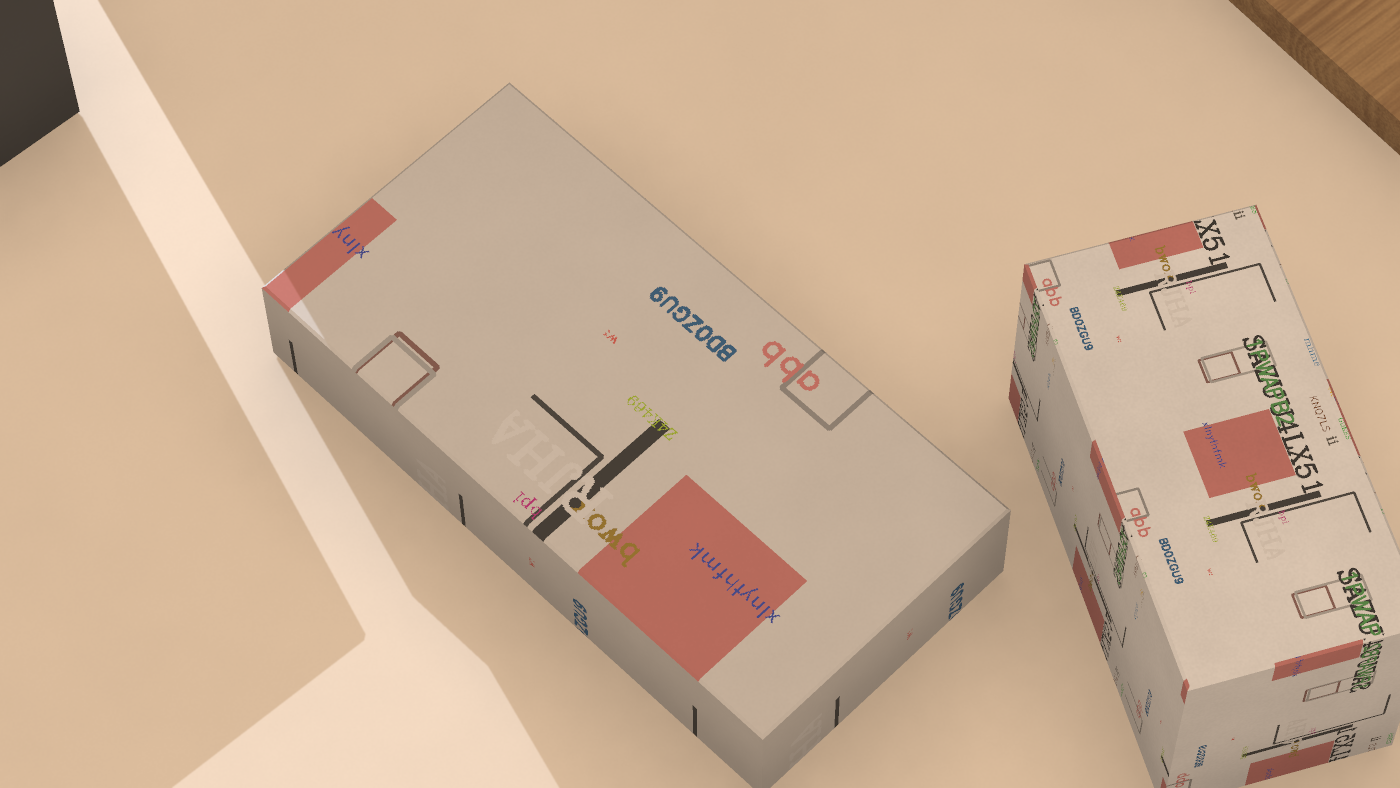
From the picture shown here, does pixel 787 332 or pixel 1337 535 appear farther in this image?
pixel 787 332

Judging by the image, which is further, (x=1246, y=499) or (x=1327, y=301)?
(x=1327, y=301)

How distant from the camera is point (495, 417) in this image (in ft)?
3.73

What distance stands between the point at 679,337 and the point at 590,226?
0.04 m

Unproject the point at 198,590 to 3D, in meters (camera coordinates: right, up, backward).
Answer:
(-0.132, -0.052, -1.152)

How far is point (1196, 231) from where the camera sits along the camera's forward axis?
3.674 feet

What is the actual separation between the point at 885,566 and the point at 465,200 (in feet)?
0.51

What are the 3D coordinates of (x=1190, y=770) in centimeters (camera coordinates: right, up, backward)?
(12.4, -9.5, -110.3)

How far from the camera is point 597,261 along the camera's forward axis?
115.8cm

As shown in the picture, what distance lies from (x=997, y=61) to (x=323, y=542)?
0.24 m

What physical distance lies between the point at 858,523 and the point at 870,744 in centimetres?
5.8

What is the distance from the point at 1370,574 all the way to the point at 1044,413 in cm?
10.7

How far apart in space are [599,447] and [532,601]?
0.05m

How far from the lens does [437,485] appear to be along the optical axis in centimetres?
115.5

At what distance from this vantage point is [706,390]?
1.14 meters

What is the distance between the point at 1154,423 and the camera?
109.3cm

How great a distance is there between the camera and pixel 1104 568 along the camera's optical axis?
3.656 ft

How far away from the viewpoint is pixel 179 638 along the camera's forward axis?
1.15 metres

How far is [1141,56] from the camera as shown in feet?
4.04

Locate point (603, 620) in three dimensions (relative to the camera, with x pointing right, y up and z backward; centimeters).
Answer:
(-2.5, -5.8, -112.5)

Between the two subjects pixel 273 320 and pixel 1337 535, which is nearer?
pixel 1337 535
